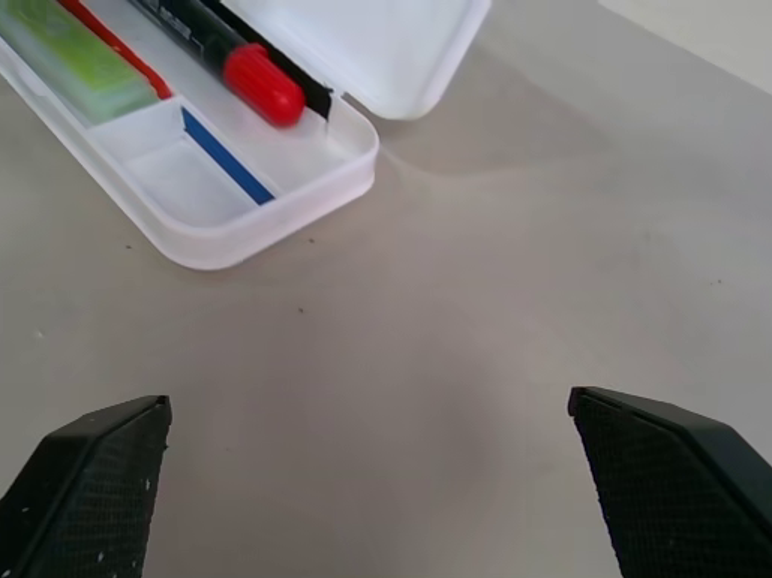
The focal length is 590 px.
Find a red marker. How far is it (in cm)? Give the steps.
Location: (248, 68)
Opposite edges: (210, 68), (239, 36)
Size in the image = √((239 − 210)² + (68 − 36)²) = 43 px
Actual size ≈ 1.6 cm
Depth = focal length × actual size / size in the image = 590 × 1.6 / 43 = 22.0 cm
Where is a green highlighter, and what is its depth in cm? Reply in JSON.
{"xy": [65, 53], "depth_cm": 20.7}
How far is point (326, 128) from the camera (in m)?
0.221
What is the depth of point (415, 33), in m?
0.193
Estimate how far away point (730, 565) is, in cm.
6.3
